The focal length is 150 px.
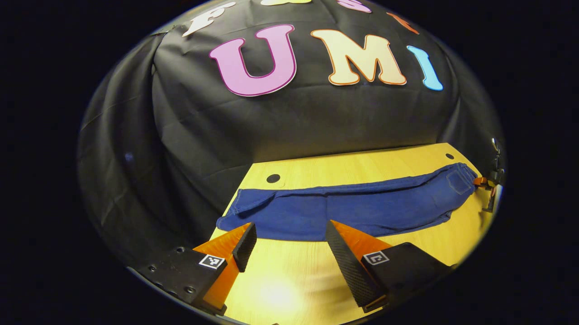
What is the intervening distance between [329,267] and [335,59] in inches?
25.05

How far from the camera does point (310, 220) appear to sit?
33.4 cm

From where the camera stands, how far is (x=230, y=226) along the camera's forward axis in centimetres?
35.6

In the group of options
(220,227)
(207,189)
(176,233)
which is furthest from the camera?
(207,189)

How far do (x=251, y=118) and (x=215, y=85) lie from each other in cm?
21.1

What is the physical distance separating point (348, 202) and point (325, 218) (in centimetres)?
8.2

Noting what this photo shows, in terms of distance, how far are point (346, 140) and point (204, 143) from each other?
62.7 centimetres

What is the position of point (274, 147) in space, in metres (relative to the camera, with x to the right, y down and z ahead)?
(-0.061, -0.081, 0.598)

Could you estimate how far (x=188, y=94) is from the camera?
0.424 meters

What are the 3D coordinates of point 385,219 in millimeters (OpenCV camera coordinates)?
(231, 150, 269)

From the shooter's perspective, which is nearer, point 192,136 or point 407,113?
point 407,113

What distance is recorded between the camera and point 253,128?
1.768 ft

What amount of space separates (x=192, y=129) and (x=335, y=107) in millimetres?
608

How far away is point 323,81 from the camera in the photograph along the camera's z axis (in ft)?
1.281

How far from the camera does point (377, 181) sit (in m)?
0.411

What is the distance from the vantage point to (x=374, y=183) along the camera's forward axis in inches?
15.12

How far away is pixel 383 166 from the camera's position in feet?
1.520

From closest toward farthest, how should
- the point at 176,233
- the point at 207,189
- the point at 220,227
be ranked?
1. the point at 220,227
2. the point at 176,233
3. the point at 207,189

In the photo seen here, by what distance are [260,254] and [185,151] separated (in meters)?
0.632

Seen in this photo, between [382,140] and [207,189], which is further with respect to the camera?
[207,189]

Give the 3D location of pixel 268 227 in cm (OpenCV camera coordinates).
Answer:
(-5.4, 18.3, 33.9)

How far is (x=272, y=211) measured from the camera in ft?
1.267

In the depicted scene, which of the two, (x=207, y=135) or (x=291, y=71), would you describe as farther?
(x=207, y=135)
